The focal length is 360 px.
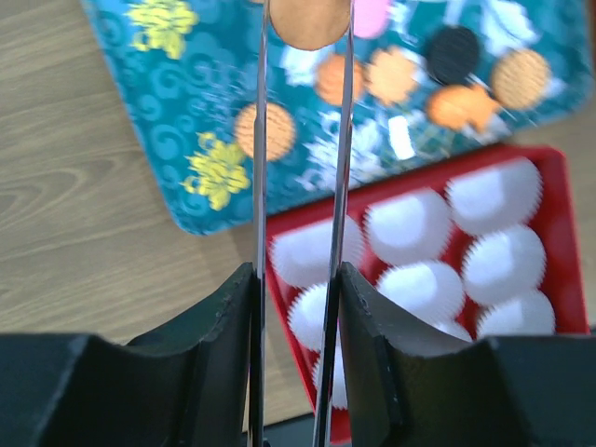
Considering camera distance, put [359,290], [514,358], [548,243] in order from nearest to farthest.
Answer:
[514,358], [359,290], [548,243]

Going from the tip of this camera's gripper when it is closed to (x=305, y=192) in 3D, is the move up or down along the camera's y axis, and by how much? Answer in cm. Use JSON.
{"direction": "up", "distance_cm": 4.8}

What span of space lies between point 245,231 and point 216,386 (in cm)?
26.2

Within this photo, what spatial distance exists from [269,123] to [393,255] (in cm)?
15.6

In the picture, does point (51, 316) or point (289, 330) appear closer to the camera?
point (289, 330)

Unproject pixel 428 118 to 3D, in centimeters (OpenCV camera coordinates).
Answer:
(11.1, -9.4, 31.5)

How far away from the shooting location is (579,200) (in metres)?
0.348

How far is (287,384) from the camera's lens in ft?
1.219

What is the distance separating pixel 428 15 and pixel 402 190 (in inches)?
5.91

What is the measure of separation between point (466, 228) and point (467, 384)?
0.309m

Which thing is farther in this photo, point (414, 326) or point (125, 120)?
point (125, 120)

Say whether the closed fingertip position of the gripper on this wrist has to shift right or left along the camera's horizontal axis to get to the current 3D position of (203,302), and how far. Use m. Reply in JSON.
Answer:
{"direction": "left", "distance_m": 0.025}

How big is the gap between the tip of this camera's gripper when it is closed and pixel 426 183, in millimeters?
177

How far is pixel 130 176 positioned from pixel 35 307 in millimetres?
157

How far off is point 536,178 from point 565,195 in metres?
0.030

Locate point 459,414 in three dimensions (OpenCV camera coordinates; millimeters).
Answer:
(18, 22, 41)

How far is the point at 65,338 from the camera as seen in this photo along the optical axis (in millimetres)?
35

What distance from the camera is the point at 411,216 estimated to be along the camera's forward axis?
0.317 metres

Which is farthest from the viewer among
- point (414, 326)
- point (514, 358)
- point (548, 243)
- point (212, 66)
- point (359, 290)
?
point (548, 243)

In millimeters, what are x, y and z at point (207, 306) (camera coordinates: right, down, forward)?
(-25, 21, 97)

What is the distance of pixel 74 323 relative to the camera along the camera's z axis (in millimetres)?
344

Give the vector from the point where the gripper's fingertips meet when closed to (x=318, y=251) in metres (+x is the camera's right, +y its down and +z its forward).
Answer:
(0.018, 0.005, 0.177)

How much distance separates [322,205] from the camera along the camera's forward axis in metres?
0.310

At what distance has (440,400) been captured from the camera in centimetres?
4.7

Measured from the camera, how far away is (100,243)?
0.329m

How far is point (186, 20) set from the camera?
0.289 meters

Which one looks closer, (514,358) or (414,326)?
(514,358)
